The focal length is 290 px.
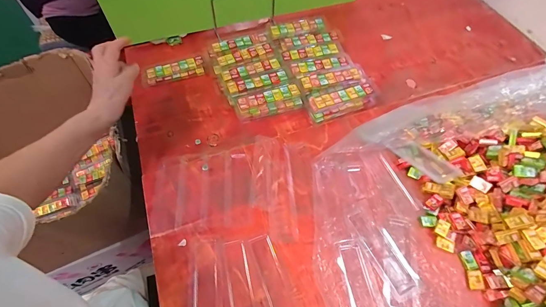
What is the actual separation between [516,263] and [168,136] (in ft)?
1.858

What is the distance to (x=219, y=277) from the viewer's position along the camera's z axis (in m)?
0.419

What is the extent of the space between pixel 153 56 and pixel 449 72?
2.203ft

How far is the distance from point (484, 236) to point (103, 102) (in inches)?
22.84

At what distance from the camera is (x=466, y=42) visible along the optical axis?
715 mm

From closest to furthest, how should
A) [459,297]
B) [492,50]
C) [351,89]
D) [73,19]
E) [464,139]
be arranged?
[459,297] < [464,139] < [351,89] < [492,50] < [73,19]

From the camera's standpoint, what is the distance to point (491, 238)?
41.1 cm

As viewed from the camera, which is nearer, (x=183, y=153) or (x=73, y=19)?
(x=183, y=153)

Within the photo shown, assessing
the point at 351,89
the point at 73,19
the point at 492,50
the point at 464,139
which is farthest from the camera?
the point at 73,19

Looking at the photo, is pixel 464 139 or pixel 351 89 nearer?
pixel 464 139

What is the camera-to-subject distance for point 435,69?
66.9 cm

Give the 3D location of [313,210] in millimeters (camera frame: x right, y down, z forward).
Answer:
(64, 91, 474)

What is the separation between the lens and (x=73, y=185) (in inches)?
31.70

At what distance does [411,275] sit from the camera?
1.393 feet

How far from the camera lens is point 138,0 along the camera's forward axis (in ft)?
2.306

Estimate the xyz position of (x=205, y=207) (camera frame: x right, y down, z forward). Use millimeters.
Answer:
(-110, 87, 471)

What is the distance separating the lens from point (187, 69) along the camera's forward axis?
62.2 cm

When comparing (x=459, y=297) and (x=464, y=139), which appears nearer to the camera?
(x=459, y=297)

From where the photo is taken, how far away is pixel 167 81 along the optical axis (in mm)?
614

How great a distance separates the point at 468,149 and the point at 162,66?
597 millimetres

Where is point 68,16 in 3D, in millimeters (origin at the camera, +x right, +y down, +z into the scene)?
(-735, -492, 1014)

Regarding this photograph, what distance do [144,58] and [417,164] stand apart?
1.969 ft

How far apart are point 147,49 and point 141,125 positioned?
21.8 centimetres
